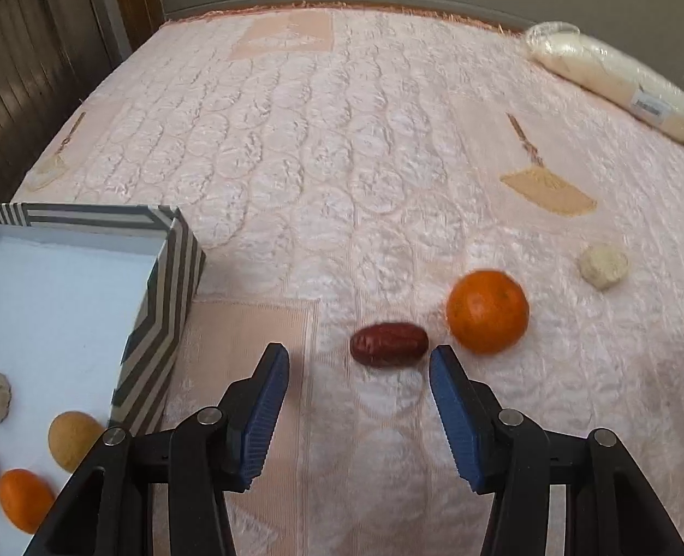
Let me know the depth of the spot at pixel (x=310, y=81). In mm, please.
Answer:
Somewhere near 228 mm.
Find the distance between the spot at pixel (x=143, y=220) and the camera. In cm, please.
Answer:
Roughly 12.5 cm.
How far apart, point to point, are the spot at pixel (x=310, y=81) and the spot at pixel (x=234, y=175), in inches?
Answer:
About 4.5 in.
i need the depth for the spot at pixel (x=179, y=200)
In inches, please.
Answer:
Its depth is about 6.6 in.
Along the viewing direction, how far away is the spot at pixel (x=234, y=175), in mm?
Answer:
I'd say 176 mm.
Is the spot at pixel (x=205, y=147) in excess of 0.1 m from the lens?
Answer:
yes
